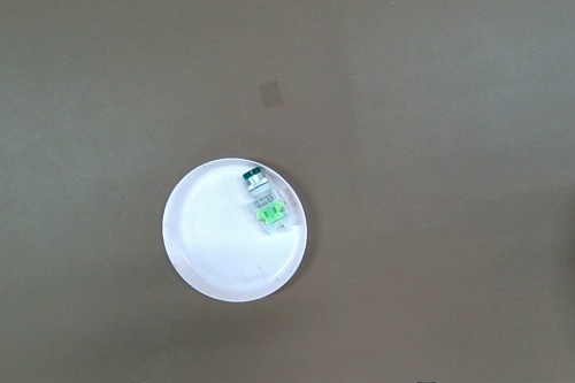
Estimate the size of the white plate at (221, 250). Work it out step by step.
True size ≈ 18.3 cm
Edge pixels: (163, 230), (306, 230)
Size in the image = 306 - 163 = 143 px
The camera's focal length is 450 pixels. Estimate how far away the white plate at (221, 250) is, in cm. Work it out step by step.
Depth = focal length * true size / size in the image = 450 * 18.3 / 143 = 57.6 cm
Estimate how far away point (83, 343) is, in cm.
61.5
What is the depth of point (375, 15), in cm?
53.4
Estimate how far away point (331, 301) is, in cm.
59.1
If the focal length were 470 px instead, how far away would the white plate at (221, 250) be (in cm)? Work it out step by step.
Depth = focal length * true size / size in the image = 470 * 18.3 / 143 = 60.1 cm
